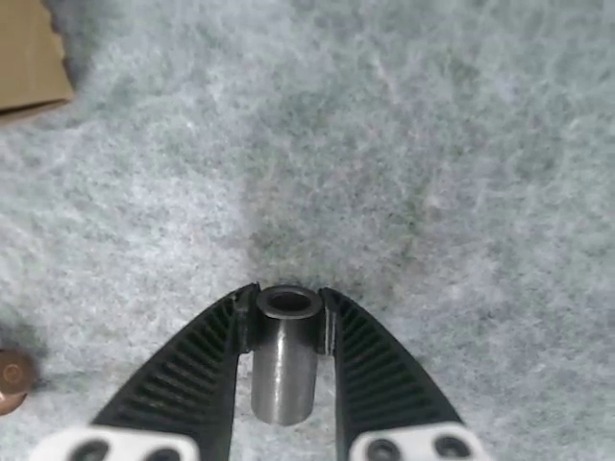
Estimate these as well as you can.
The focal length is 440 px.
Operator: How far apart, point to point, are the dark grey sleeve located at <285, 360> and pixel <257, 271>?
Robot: I'd say 2.7 cm.
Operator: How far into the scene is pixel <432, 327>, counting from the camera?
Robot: Roughly 13.0 cm from the viewpoint.
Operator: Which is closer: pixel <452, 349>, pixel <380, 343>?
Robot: Should be pixel <380, 343>.
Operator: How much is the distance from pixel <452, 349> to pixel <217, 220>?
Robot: I'd say 8.0 cm.
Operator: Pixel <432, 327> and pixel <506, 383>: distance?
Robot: Close to 3.2 cm.
